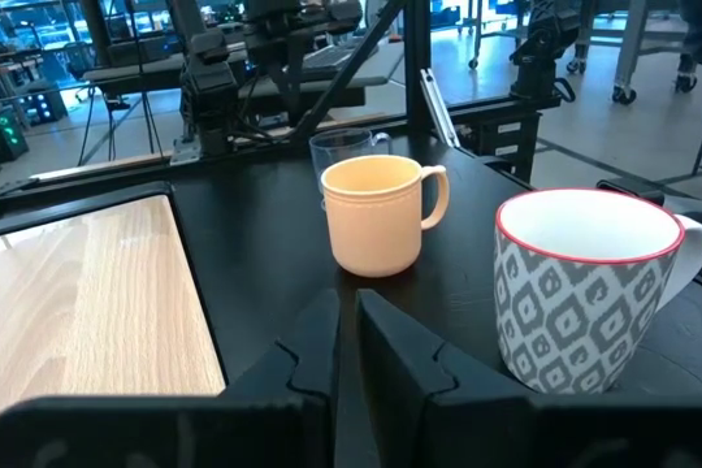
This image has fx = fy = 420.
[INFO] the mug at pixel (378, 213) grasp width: 11.5 centimetres
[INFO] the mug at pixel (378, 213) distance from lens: 34.0 centimetres
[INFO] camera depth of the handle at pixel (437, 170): 36.9 centimetres
